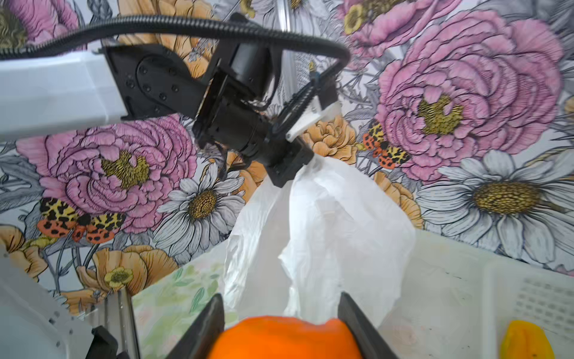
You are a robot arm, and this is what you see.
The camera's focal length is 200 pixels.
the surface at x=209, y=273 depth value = 0.57 metres
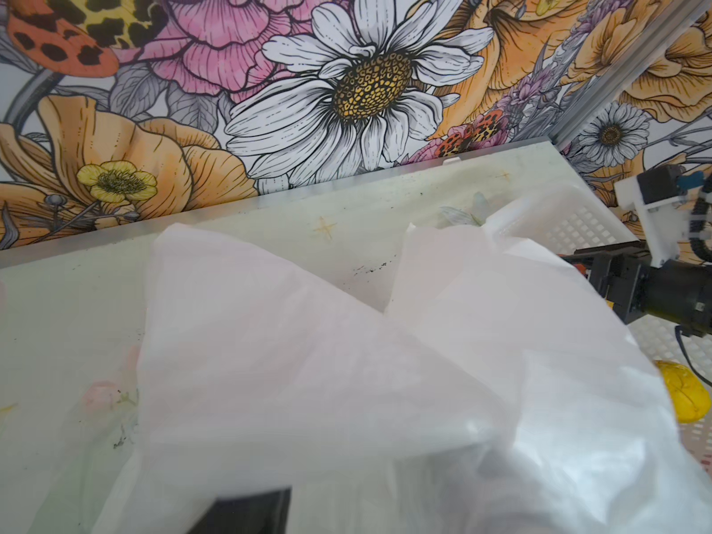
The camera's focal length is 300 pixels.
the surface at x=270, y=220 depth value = 0.39 metres
